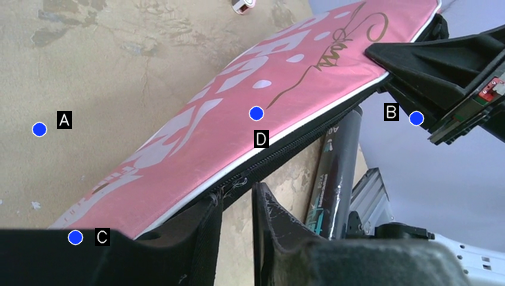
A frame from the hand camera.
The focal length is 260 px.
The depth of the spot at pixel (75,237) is 0.033 meters.
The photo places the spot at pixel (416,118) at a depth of 0.215 meters.
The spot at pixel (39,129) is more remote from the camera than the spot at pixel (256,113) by 0.046 meters.
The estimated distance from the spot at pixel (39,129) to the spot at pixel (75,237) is 0.244 meters.
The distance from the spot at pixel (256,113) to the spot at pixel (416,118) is 0.143 meters.
